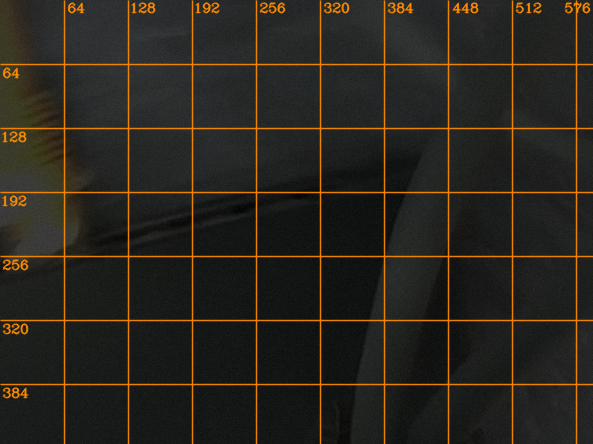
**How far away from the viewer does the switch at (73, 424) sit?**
201 mm

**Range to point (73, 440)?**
202 mm

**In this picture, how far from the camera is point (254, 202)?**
214 mm

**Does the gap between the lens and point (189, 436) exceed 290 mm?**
no

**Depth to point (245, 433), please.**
207 mm

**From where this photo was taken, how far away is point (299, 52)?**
209 mm

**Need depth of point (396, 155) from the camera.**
218 mm

